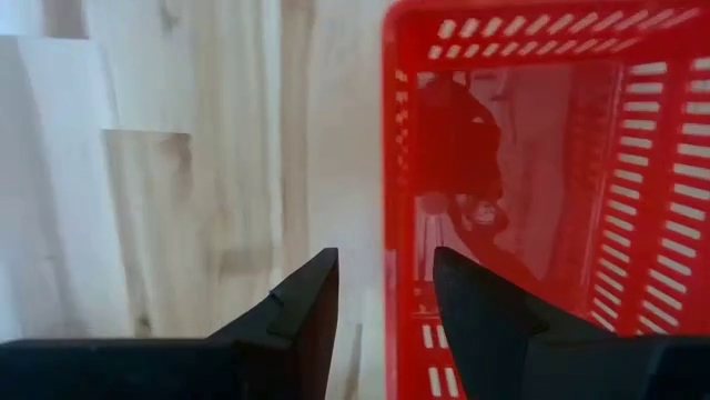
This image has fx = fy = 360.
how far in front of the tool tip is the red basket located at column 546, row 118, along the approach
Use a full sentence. The gripper's remaining advance to be level with the red basket located at column 546, row 118 is 3 inches.
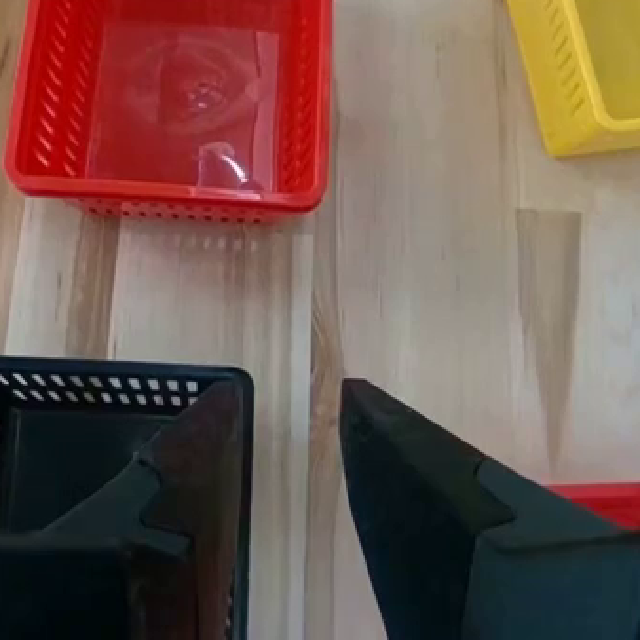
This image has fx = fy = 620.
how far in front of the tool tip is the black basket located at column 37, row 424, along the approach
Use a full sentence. The gripper's remaining advance to be level with the black basket located at column 37, row 424 is 5 inches.
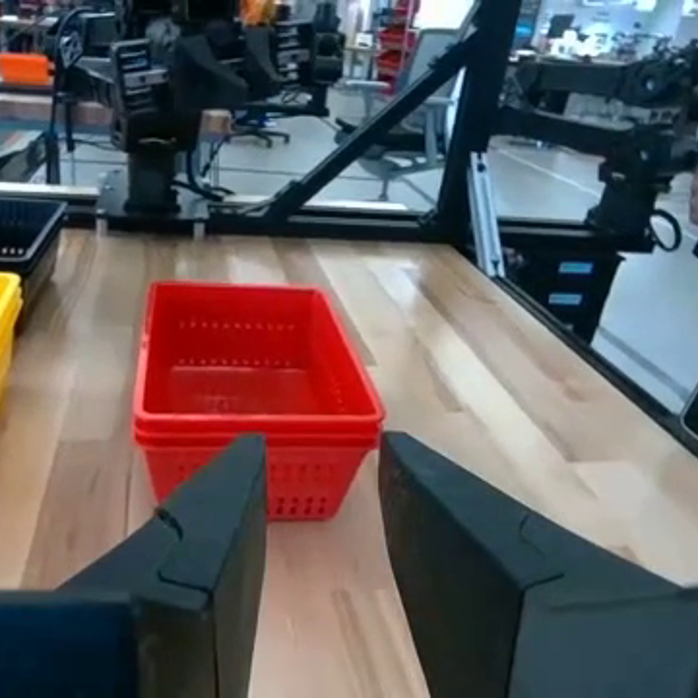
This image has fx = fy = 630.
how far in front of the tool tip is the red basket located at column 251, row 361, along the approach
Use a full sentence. The gripper's remaining advance to be level with the red basket located at column 251, row 361 is 12 inches.
